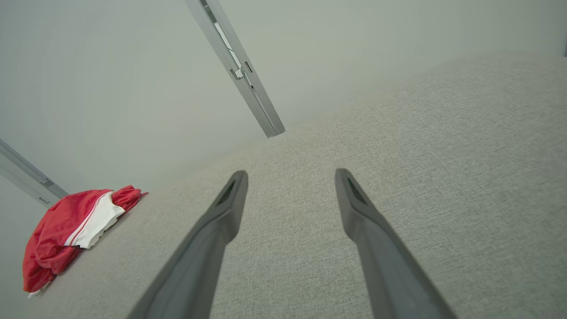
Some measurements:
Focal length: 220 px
In camera coordinates, the surface at (121,91) has a depth of 0.729 metres.
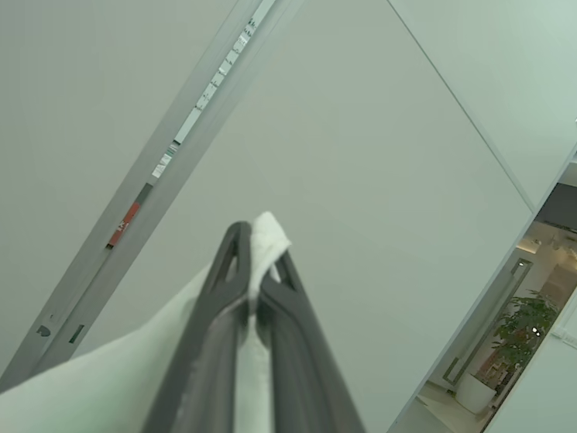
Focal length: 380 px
In camera coordinates, the surface at (443,308) has a depth of 1.102 metres.
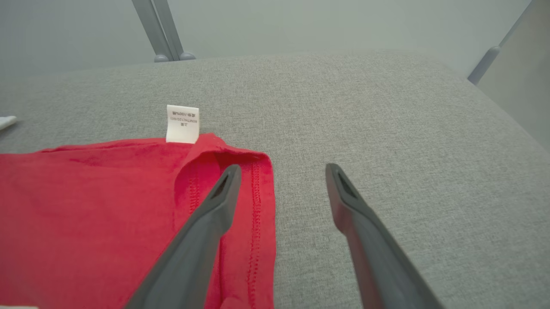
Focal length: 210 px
In camera coordinates, the surface at (412,252) has a depth of 0.141 metres.
